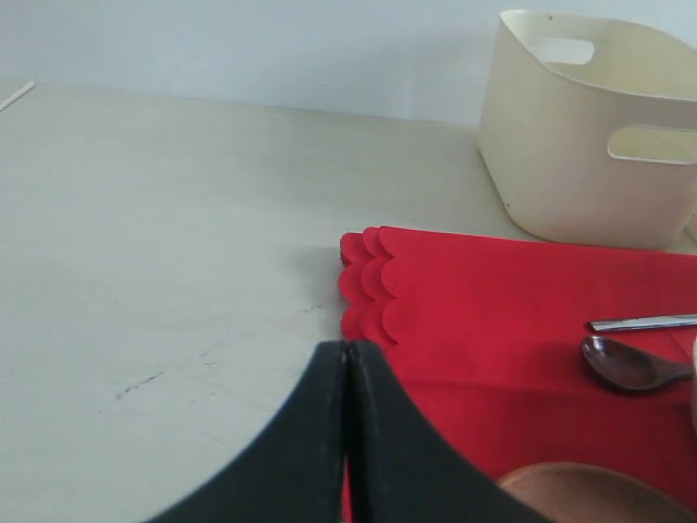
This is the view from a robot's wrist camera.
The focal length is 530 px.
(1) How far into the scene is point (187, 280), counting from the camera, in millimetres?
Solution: 397mm, roughly.
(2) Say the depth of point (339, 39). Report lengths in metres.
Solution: The camera is 0.625m from point (339, 39).
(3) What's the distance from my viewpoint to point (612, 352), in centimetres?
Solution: Around 35.3cm.
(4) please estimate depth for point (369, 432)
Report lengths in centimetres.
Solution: It's 8.1cm away.
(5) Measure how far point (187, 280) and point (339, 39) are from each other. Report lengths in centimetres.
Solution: Roughly 36.3cm.
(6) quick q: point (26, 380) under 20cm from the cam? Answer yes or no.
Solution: No.
